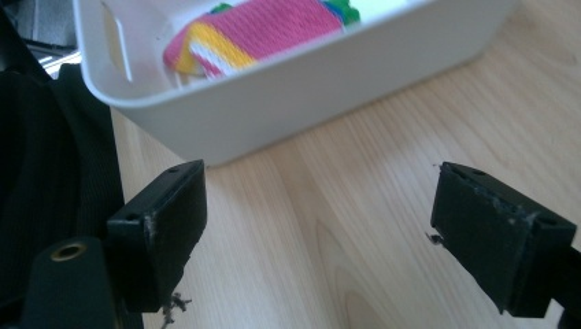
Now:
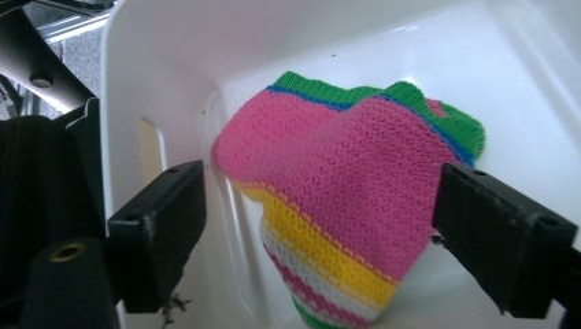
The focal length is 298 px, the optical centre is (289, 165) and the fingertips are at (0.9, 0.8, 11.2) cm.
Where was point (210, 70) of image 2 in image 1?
[162, 7]
